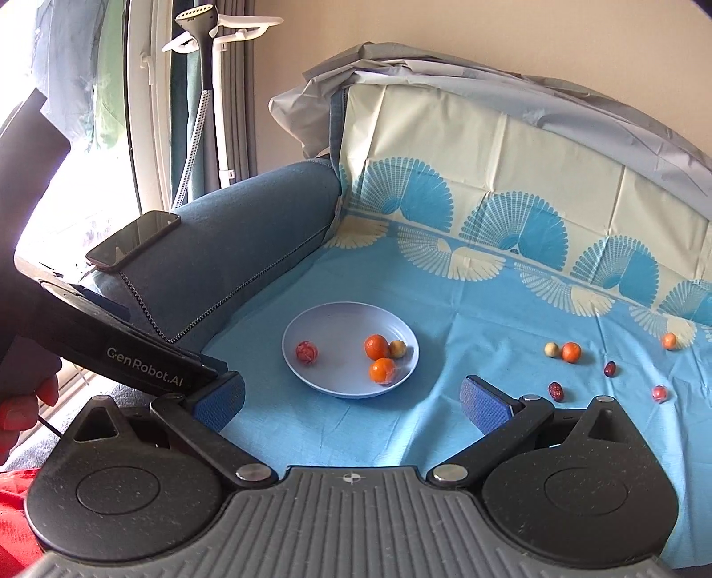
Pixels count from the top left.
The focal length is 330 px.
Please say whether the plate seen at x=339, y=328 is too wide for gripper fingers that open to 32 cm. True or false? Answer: False
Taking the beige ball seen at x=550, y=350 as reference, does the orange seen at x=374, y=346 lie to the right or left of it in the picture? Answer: Left
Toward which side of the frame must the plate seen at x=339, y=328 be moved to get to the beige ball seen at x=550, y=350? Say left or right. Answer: Right
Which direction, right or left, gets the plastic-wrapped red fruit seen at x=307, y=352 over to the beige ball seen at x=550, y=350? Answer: Right
